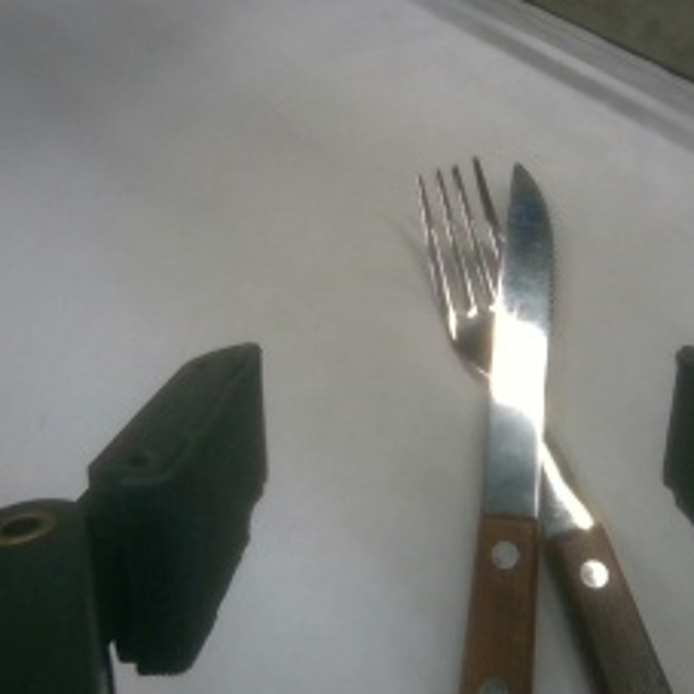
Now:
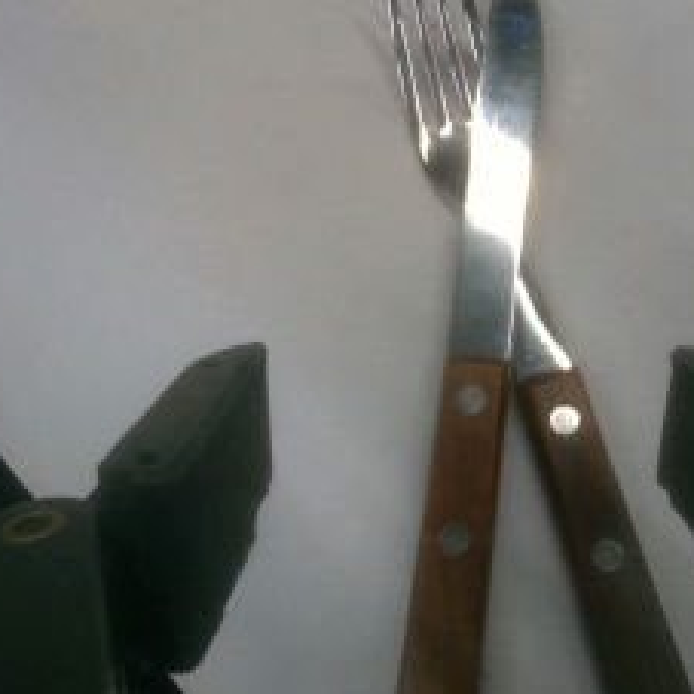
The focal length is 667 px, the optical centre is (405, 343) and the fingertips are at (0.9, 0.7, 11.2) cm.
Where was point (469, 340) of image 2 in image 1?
[499, 499]
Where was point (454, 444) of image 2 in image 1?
[489, 599]
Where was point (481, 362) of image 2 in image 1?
[512, 519]
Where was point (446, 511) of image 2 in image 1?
[484, 666]
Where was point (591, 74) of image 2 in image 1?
[597, 269]
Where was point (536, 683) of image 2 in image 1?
out of view
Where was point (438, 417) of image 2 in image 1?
[473, 571]
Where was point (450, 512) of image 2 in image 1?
[488, 667]
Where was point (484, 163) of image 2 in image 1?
[506, 340]
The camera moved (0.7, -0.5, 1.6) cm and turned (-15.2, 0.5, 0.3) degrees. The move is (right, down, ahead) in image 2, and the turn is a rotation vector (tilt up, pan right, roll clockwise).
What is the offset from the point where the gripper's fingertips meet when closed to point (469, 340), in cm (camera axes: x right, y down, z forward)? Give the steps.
Match in image 1: (499, 499)
Lens distortion: small
Without the rotation = (499, 499) rotated by (15.2, -0.5, -0.3) degrees = (491, 319)
Shift in x = 491 - 469 = 22 px
Pixels from centre = 491 - 405 = 86 px
Depth = (focal length · move right - pixels from centre · move ahead) / shift = (667 · 0.7 - 86 · 1.6) / 22 = (466.9 - 137.6) / 22 = 329.3 / 22 = 15.0 cm
Right of the camera = (x - centre x) · depth / focal length = (469 - 405) · 15.0 / 667 = 1.4 cm
Down from the camera = (y - centre y) · depth / focal length = (340 - 343) · 15.0 / 667 = -0.1 cm
Offset = (right, down, depth) - fingertips = (1.4, -0.1, 15.0) - (0.9, 0.7, 11.2) = (0.5, -0.8, 3.8) cm
If I closed now, would that point be between the fingertips? no
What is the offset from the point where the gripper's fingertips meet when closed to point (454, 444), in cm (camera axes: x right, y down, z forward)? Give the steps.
Match in image 1: (489, 599)
Lens distortion: small
Without the rotation = (489, 599) rotated by (15.2, -0.5, -0.3) degrees = (479, 410)
Shift in y = 410 - 444 = -34 px
Pixels from centre = 410 - 343 = 67 px
Depth = (focal length · move down - pixels from centre · move ahead) / shift = (667 · (-0.5) - 67 · 1.6) / (-34) = (-333.5 - 107.2) / (-34) = -440.7 / (-34) = 13.0 cm
Right of the camera = (x - centre x) · depth / focal length = (454 - 405) · 13.0 / 667 = 1.0 cm
Down from the camera = (y - centre y) · depth / focal length = (444 - 343) · 13.0 / 667 = 2.0 cm
Offset = (right, down, depth) - fingertips = (1.0, 2.0, 13.0) - (0.9, 0.7, 11.2) = (0.1, 1.3, 1.8) cm
If I closed now, would that point be between the fingertips? no
